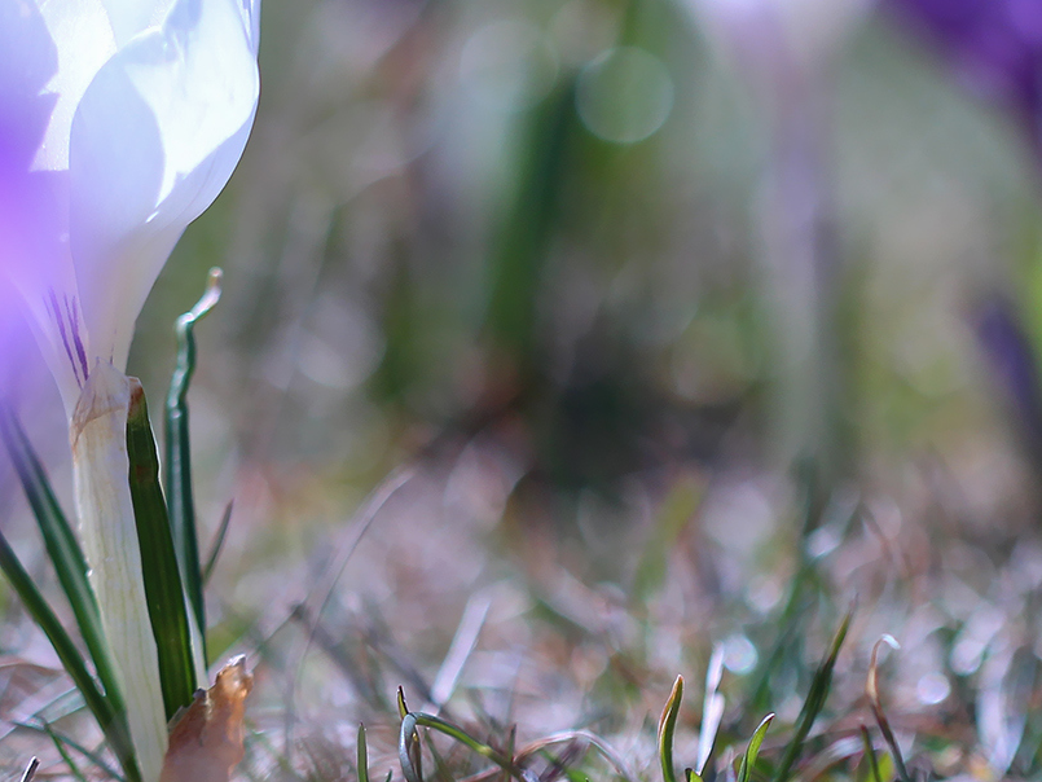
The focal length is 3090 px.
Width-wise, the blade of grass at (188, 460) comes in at 0.1 inches.
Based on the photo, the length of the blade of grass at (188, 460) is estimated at 1.1 inches.
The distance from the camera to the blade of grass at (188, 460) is 8.6 inches.
